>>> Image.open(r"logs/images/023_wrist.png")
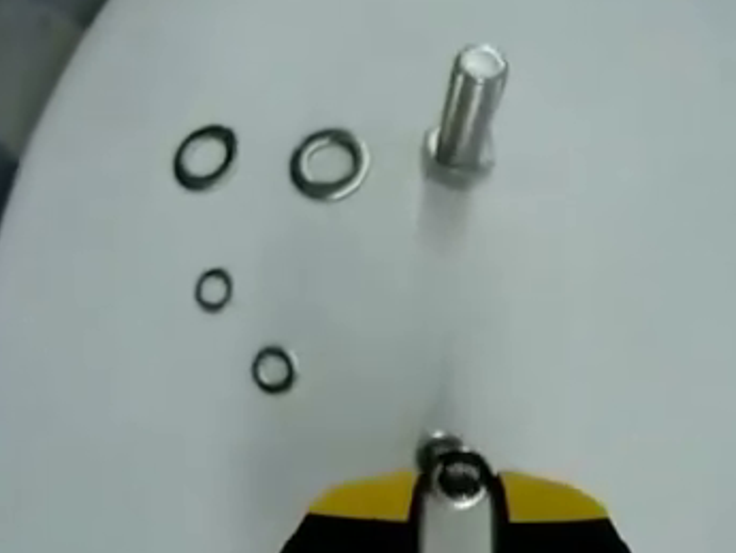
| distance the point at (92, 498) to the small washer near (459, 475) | 170 millimeters |
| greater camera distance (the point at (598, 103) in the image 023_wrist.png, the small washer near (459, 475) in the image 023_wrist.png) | the point at (598, 103) in the image 023_wrist.png |
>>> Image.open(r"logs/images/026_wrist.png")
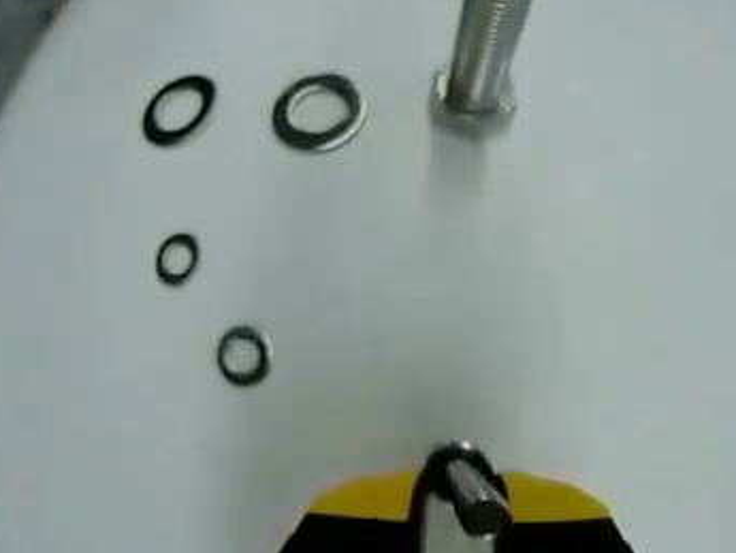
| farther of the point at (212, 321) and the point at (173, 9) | the point at (173, 9) |
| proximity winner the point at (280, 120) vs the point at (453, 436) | the point at (453, 436) |
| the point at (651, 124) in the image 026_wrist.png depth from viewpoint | 154 millimeters |
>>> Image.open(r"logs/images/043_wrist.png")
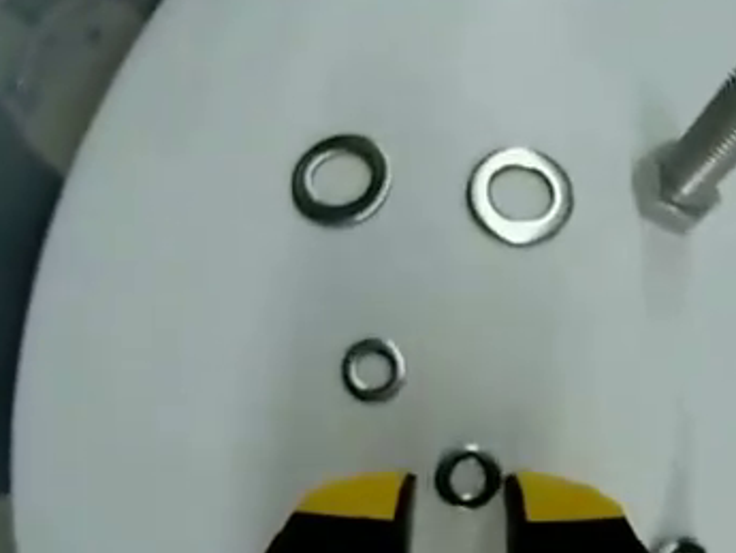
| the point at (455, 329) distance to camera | 131 millimeters |
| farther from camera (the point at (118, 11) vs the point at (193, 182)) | the point at (118, 11) |
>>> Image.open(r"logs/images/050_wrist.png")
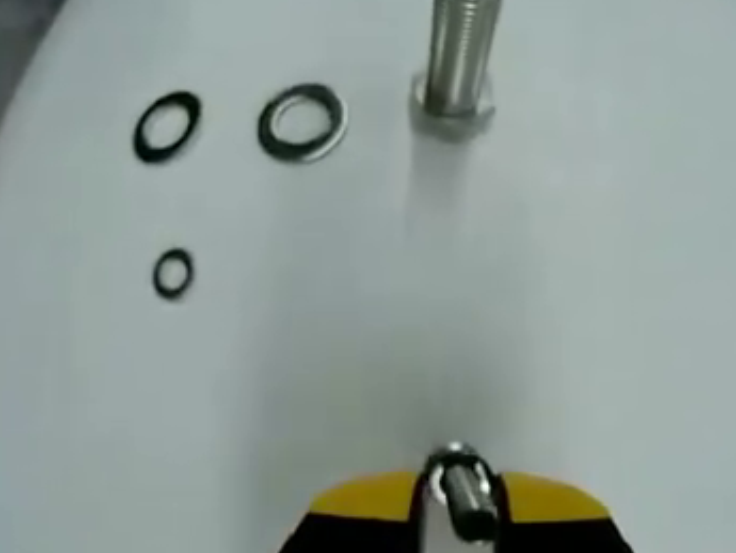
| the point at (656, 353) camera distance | 133 millimeters |
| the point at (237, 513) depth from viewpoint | 135 millimeters |
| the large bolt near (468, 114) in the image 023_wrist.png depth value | 150 millimeters |
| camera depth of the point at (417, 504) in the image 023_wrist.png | 88 millimeters |
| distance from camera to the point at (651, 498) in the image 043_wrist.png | 105 millimeters |
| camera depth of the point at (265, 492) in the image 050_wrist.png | 136 millimeters |
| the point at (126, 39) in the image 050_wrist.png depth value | 192 millimeters |
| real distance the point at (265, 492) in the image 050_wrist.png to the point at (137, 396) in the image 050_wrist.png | 58 millimeters |
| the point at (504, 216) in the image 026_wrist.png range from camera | 147 millimeters |
